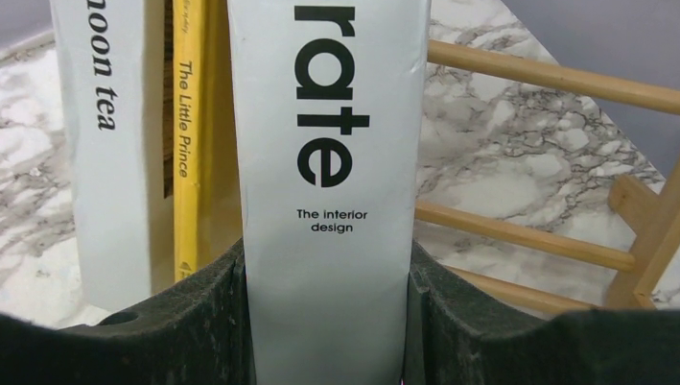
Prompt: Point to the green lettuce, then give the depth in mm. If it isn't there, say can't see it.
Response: can't see it

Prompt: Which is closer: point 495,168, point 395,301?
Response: point 395,301

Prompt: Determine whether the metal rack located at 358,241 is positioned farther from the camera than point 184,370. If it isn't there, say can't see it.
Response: can't see it

